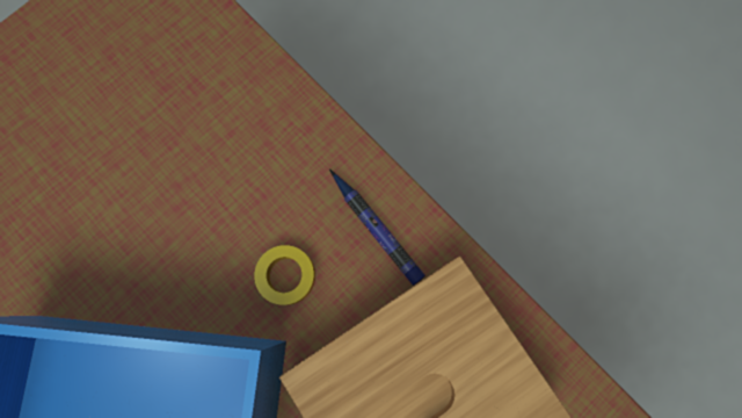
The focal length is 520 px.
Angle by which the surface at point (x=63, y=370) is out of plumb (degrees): 90
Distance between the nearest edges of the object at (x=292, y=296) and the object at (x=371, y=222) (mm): 59
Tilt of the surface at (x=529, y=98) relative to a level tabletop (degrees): 0
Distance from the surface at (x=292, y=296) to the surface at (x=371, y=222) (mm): 97
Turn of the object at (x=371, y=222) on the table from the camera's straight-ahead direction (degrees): 40
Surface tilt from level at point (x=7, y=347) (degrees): 90
